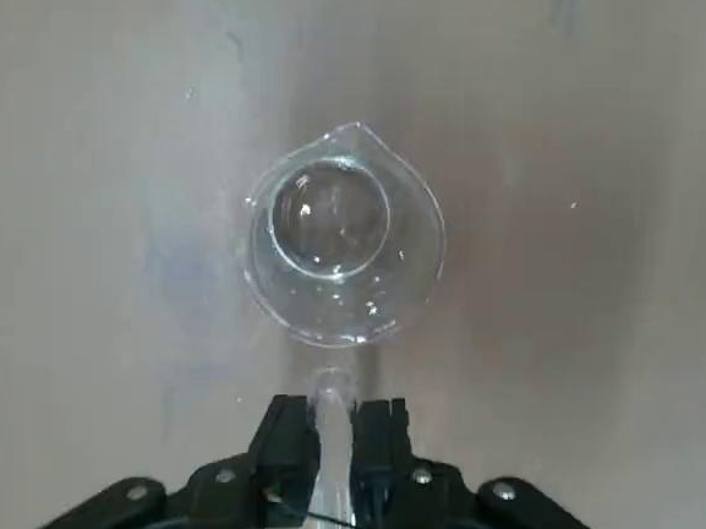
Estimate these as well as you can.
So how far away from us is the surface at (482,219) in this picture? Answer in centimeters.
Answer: Estimated at 28.0 cm.
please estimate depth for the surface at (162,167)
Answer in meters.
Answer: Roughly 0.258 m.
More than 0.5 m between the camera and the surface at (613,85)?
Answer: No.
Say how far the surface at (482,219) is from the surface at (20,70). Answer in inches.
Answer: It comes to 10.1 in.
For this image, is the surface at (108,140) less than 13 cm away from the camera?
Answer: No.
